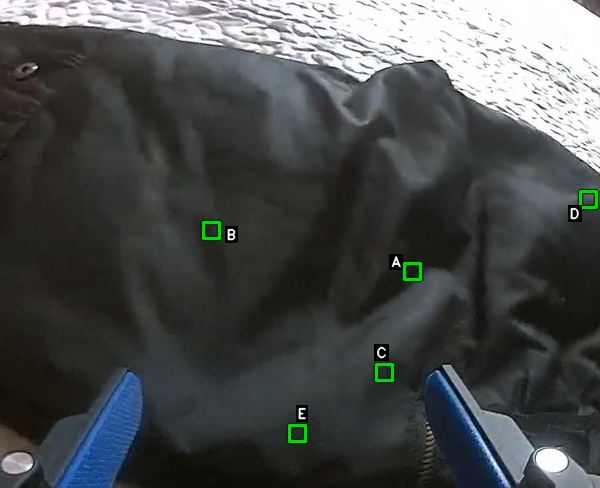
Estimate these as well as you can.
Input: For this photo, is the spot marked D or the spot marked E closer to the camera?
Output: The spot marked E.
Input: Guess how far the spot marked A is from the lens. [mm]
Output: 200 millimeters.
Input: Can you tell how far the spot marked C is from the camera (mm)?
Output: 168 millimeters.
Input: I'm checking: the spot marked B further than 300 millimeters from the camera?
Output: No.
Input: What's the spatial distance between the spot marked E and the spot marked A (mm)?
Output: 93 millimeters.
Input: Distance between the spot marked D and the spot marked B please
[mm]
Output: 221 millimeters.
